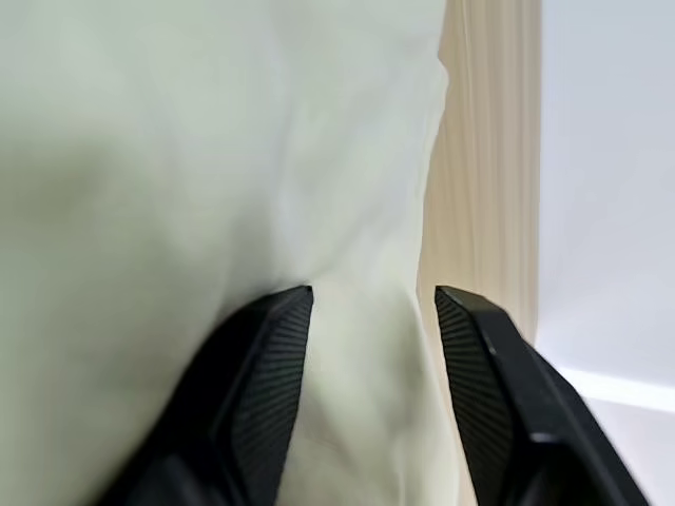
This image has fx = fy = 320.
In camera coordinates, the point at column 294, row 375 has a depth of 0.079 m.
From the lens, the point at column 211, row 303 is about 0.067 m away.
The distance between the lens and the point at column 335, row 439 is 0.092 m.
